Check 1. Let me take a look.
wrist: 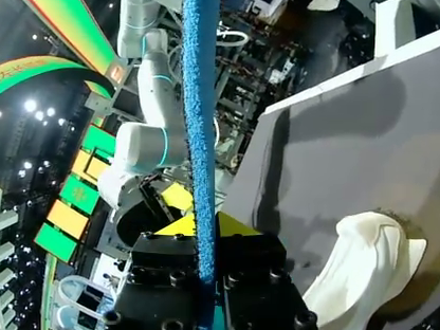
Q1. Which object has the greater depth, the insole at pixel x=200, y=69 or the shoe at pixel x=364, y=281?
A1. The shoe.

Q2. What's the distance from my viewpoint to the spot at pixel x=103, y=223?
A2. 5.896 metres.

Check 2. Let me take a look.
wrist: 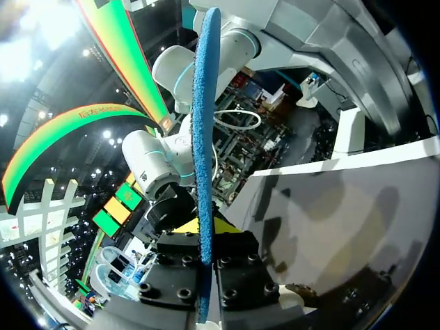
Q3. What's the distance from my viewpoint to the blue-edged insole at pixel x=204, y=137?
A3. 0.060 metres.

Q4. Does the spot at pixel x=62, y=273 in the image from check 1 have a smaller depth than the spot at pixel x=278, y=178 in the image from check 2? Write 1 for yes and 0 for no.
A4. 0

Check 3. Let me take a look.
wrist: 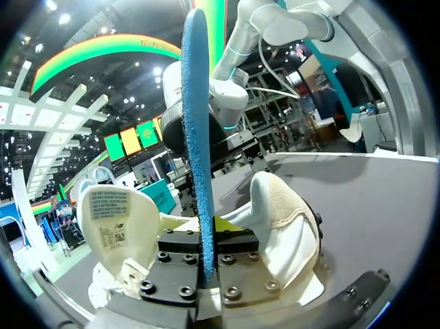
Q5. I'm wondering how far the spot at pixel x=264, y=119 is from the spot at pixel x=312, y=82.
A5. 3.121 metres.

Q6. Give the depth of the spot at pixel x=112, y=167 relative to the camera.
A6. 5.698 metres.

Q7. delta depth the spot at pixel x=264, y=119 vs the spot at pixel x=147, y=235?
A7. 2.151 metres.

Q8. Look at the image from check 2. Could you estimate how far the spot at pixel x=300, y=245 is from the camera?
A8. 0.271 metres.

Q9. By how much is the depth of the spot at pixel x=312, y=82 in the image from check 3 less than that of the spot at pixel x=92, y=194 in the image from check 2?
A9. 1.634 metres.

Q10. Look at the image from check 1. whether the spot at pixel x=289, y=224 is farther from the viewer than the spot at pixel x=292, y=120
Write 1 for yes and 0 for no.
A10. 0

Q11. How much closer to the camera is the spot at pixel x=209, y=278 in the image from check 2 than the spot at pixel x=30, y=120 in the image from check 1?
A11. 3.941 metres.

